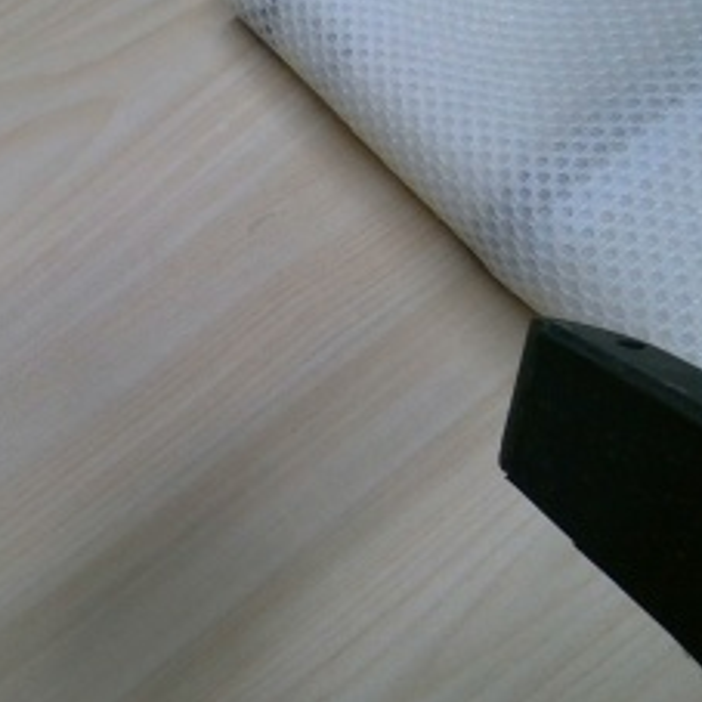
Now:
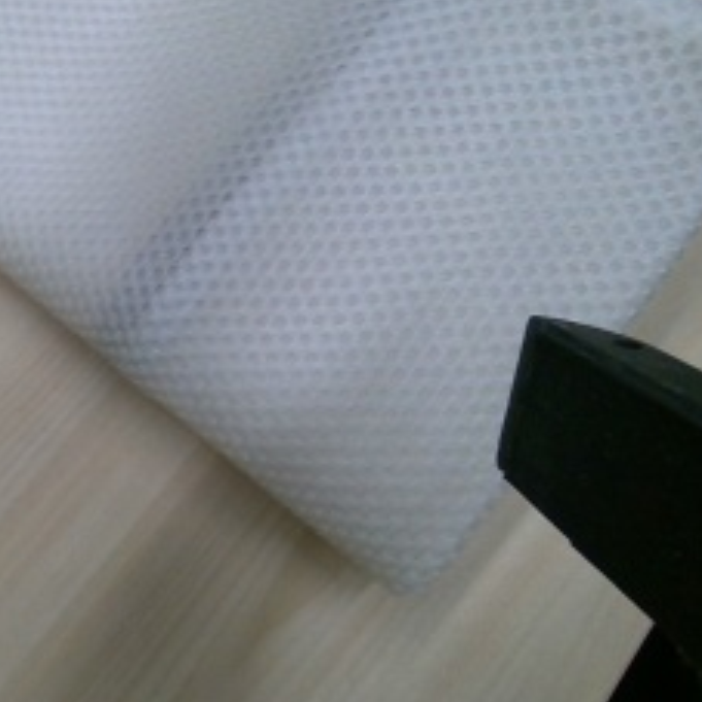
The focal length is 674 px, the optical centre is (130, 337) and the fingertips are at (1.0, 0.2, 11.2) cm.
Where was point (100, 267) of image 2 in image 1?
[491, 165]
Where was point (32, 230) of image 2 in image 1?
[417, 119]
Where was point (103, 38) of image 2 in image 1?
out of view
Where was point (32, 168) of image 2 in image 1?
[429, 55]
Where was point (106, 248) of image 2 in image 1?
[502, 147]
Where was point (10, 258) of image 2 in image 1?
[385, 141]
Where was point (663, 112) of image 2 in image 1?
out of view
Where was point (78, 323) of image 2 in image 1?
[451, 214]
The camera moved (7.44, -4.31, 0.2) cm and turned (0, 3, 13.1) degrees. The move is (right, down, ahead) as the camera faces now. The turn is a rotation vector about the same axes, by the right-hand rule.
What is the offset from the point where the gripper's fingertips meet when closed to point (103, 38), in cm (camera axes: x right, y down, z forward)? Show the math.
In image 1: out of view, so can't triangulate
Depth ≈ 19.9 cm
Right of the camera = (x - centre x) * depth / focal length = (103 - 130) * 19.9 / 674 = -0.8 cm
Down from the camera = (y - centre y) * depth / focal length = (38 - 337) * 19.9 / 674 = -8.8 cm
Offset = (right, down, depth) - fingertips = (-0.8, -8.8, 19.9) - (1.0, 0.2, 11.2) = (-1.8, -9.0, 8.7) cm
Would closing now pinch that exact spot? no
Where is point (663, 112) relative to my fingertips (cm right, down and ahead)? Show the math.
In image 1: out of view, so can't triangulate
Depth ≈ 17.1 cm
Right of the camera ≈ 13.7 cm
Down from the camera ≈ -5.8 cm
Offset = (right, down, depth) - fingertips = (13.7, -5.8, 17.1) - (1.0, 0.2, 11.2) = (12.7, -6.0, 5.9) cm
Would closing now pinch that exact spot? no
